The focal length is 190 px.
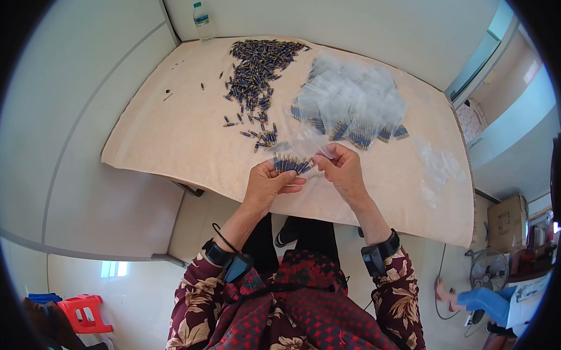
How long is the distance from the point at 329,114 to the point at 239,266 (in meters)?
0.417

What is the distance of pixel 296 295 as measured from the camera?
35.4 centimetres

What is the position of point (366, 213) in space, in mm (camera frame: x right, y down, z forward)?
(151, 68, 299)

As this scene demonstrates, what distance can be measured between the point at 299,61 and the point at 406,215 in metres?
0.596

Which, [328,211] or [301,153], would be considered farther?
[301,153]

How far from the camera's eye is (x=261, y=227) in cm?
62.0

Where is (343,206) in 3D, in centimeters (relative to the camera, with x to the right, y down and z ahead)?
(13.8, 7.0, 39.5)

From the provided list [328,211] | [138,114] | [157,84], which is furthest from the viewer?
[157,84]

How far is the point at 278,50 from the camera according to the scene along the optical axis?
580 mm

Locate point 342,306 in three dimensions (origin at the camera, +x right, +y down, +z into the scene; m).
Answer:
(0.115, 0.243, 0.270)

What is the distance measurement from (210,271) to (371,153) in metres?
0.461

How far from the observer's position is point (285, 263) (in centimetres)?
51.1

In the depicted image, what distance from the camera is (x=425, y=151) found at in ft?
1.458

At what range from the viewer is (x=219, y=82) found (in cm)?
53.8

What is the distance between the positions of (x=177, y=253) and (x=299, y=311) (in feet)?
3.630

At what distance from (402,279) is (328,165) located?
0.901 ft

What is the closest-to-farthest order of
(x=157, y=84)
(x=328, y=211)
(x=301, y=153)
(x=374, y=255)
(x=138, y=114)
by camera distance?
(x=374, y=255)
(x=328, y=211)
(x=301, y=153)
(x=138, y=114)
(x=157, y=84)

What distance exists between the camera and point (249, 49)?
0.595 m

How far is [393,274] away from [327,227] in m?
0.393

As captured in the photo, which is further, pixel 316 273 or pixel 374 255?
pixel 316 273

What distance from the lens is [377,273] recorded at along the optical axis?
28.3 centimetres

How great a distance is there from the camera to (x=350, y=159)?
313mm

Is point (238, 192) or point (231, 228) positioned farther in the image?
point (238, 192)
